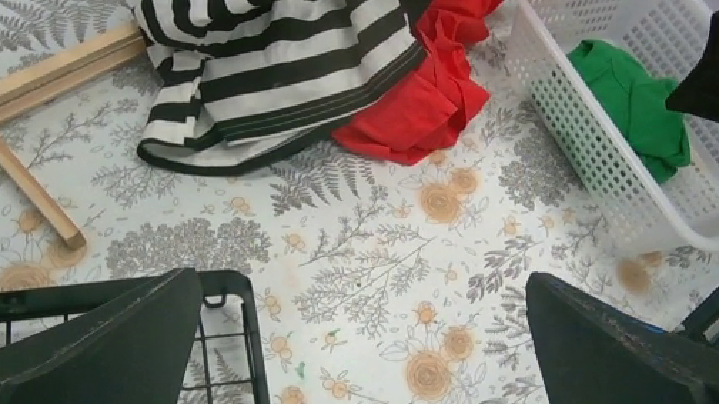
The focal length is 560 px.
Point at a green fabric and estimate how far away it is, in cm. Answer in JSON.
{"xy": [632, 97], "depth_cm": 62.8}
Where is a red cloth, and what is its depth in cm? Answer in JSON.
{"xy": [421, 117], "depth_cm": 53.7}
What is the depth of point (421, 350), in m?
0.48
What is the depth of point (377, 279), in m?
0.50
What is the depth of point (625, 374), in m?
0.09
